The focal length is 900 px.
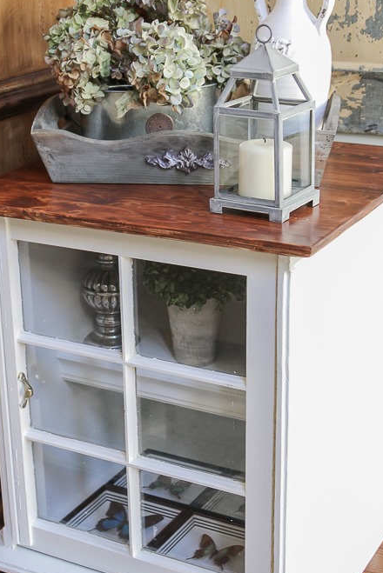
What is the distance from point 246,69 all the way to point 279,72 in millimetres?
50

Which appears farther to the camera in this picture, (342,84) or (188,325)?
(342,84)

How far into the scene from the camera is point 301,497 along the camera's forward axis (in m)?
1.46

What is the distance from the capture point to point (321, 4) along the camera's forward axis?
5.73ft

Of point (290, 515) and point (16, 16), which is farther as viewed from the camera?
point (16, 16)

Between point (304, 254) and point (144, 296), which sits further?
point (144, 296)

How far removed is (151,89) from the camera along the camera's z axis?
147cm

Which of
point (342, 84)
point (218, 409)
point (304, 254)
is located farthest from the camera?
point (342, 84)

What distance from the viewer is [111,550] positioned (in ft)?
5.27

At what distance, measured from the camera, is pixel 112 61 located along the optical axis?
1537 millimetres

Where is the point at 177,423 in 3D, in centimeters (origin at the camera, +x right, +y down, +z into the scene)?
(-2, 23, 150)

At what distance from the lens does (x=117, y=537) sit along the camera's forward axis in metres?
1.61

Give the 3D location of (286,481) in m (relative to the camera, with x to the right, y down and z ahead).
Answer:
(0.15, 0.30, 1.40)

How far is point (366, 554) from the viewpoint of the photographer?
176 centimetres

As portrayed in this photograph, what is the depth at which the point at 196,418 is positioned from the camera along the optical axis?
4.87 feet

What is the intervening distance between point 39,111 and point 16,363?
1.47 feet

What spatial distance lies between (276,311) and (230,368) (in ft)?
0.46

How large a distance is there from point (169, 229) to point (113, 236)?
145mm

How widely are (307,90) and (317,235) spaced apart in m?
0.26

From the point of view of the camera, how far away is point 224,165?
138 centimetres

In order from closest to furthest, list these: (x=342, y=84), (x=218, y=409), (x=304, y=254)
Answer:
(x=304, y=254) < (x=218, y=409) < (x=342, y=84)

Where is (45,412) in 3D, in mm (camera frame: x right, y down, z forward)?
(-265, 229, 1632)

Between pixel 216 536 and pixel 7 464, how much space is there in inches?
16.5
